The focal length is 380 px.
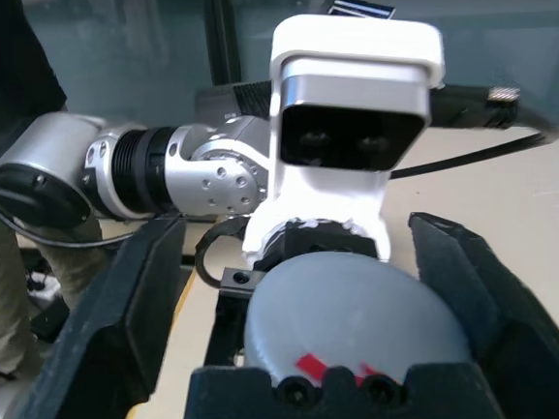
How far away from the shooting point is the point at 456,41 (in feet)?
3.15

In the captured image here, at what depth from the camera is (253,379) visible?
0.06 m

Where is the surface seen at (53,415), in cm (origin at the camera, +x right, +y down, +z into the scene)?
(-3.6, 3.3, 6.0)

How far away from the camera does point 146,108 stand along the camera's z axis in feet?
3.69

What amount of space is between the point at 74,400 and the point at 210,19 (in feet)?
3.21

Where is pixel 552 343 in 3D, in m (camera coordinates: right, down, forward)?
(0.049, 0.024, 0.070)

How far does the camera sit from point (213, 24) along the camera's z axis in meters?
0.90

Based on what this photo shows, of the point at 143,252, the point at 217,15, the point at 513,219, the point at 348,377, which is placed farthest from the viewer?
the point at 217,15

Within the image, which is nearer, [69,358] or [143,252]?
[69,358]

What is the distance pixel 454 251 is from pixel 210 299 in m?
0.24

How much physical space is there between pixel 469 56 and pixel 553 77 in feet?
0.75

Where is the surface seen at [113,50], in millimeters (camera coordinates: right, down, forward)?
(-464, -444, 1041)

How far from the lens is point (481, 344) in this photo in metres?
0.08

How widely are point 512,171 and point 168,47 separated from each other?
88.6 centimetres

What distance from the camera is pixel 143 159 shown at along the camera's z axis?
23.2cm

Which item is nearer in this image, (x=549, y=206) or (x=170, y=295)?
(x=170, y=295)

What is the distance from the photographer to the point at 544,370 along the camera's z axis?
6.9 centimetres

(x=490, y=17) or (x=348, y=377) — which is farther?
(x=490, y=17)

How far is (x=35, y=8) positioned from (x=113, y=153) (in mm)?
1071

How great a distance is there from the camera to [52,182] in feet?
0.79

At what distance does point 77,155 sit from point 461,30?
0.99 m

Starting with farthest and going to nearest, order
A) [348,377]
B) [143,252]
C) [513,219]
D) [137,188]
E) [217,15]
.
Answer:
[217,15], [513,219], [137,188], [143,252], [348,377]

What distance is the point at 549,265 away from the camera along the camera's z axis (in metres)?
0.33
